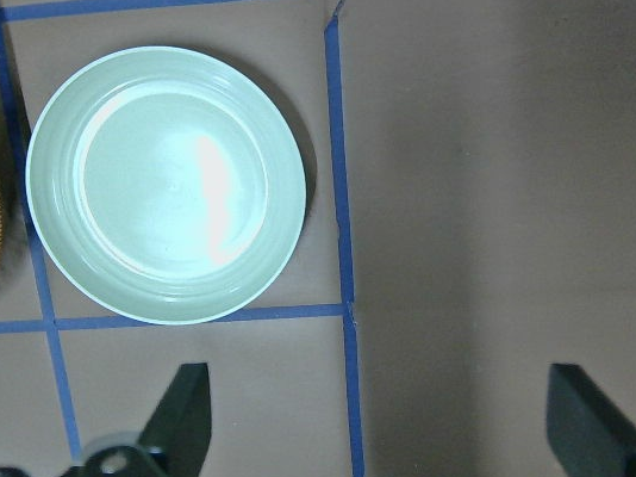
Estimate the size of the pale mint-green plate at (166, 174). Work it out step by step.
True size ≈ 19.7 cm
Edge pixels: (26, 185), (304, 185)
Size in the image = 304 − 26 = 278 px
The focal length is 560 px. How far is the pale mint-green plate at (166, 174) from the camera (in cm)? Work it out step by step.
Distance from the camera = focal length × true size ÷ size in the image = 560 × 19.7 ÷ 278 = 39.7 cm
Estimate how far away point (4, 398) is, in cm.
46.9
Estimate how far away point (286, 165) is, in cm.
39.8
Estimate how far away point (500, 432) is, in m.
0.46
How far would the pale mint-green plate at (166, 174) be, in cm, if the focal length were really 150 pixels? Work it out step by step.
Distance from the camera = focal length × true size ÷ size in the image = 150 × 19.7 ÷ 278 = 10.6 cm
